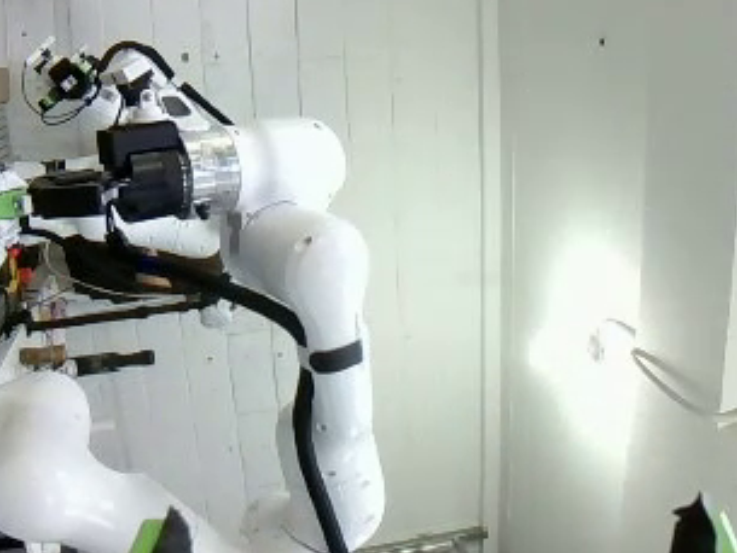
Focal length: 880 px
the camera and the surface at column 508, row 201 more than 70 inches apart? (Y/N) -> Y.
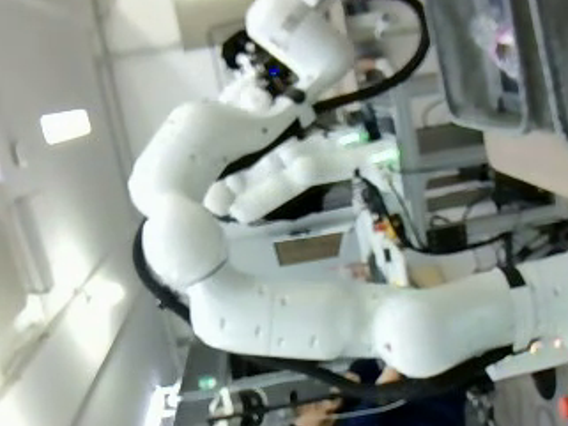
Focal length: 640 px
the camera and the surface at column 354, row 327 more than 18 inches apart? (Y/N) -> Y.
